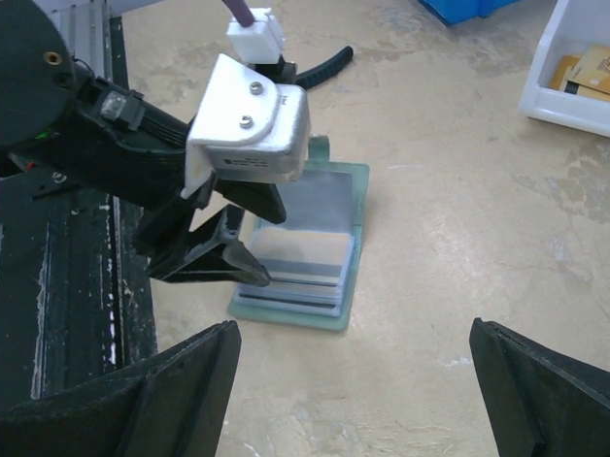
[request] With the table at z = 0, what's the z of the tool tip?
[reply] Roughly 196mm.
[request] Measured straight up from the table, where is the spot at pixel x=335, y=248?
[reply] Roughly 19mm.
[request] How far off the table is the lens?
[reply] Roughly 339mm.
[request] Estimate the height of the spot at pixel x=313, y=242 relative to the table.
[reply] Roughly 18mm.
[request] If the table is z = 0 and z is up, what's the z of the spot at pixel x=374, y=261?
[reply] Roughly 0mm.
